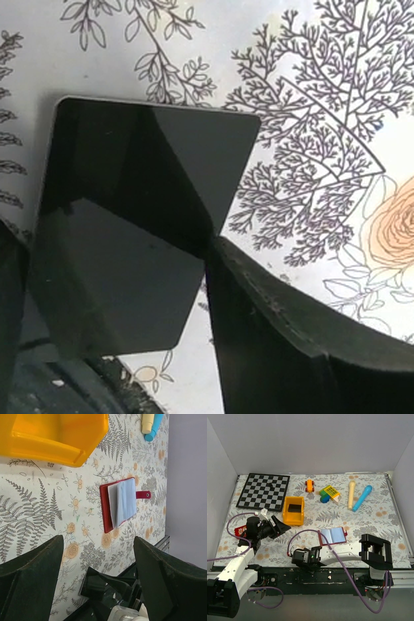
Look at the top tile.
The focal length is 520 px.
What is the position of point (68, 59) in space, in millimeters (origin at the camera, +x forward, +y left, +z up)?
(110, 30, 32)

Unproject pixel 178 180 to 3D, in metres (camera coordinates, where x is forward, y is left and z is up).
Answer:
(0.134, 0.008, 0.007)

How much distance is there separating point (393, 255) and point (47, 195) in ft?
0.391

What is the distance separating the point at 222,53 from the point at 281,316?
0.205 feet

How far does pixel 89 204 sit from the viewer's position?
129 millimetres

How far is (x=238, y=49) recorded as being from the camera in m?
0.123

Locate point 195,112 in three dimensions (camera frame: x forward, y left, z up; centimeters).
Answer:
(12.5, 0.3, 2.3)

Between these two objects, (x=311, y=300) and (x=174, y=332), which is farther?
(x=174, y=332)

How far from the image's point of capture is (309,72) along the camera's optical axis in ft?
0.437

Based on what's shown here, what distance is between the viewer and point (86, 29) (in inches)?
4.24

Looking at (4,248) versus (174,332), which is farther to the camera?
(174,332)

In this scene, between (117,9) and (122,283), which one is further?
(122,283)

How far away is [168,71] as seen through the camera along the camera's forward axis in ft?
0.393

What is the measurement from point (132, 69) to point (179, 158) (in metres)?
0.026

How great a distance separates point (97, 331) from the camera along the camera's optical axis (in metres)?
0.157

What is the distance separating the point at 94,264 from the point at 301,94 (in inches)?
2.77

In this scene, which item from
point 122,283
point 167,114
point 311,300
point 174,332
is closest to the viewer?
point 311,300

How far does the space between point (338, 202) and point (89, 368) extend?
0.323ft

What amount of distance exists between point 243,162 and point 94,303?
2.30 inches

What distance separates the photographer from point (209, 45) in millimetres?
120

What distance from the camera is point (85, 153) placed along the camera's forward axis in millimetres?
120

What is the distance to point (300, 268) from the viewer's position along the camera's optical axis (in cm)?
17.4

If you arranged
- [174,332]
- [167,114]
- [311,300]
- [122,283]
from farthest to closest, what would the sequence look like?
[174,332], [122,283], [167,114], [311,300]
